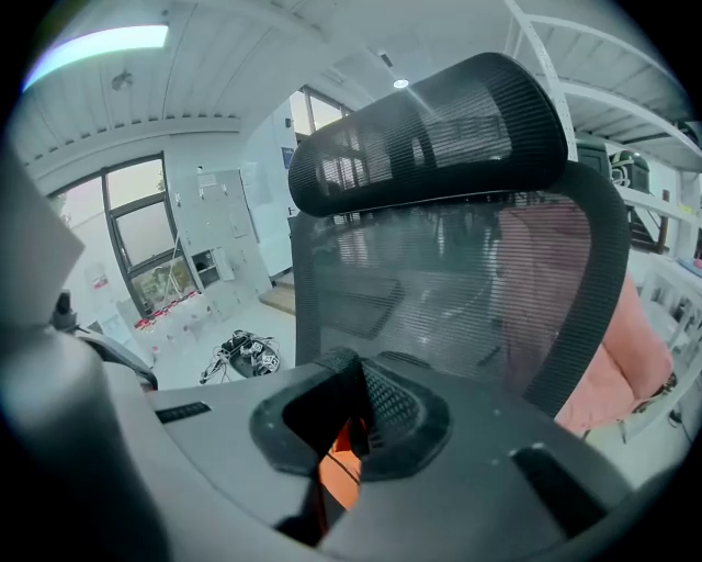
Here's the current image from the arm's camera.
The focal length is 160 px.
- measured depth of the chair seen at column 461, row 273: 0.192 m
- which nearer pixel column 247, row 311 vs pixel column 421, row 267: pixel column 421, row 267
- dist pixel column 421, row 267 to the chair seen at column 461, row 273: 0.054 m
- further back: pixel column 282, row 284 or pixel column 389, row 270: pixel column 282, row 284
